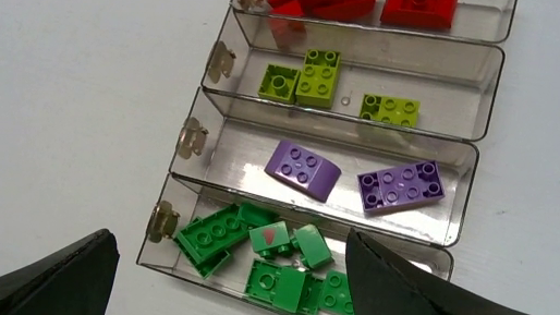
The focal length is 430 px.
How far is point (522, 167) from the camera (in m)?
0.34
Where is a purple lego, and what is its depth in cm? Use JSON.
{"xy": [293, 165], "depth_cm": 37.7}
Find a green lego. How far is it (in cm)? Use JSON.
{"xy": [278, 83], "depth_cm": 40.5}
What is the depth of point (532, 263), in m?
0.33
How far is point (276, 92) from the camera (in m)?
0.40
